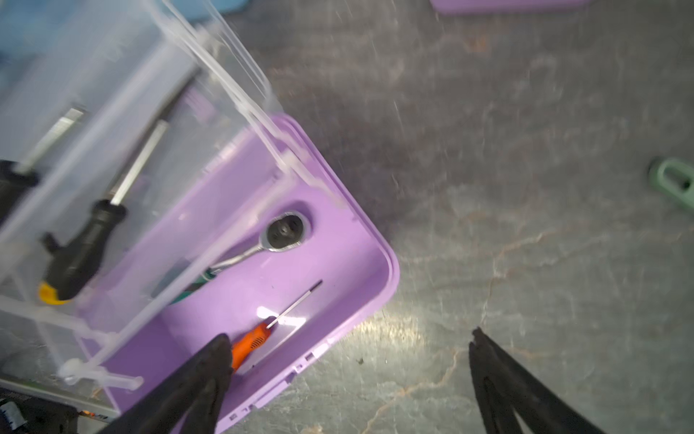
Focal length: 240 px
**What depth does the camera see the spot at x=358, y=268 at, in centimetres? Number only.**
24.4

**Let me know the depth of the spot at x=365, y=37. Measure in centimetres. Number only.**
24.4

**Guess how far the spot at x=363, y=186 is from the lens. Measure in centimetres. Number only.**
24.4

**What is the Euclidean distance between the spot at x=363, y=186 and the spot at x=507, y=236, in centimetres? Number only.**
14.0

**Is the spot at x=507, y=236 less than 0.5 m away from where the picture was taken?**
yep

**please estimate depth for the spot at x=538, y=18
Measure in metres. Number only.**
0.219

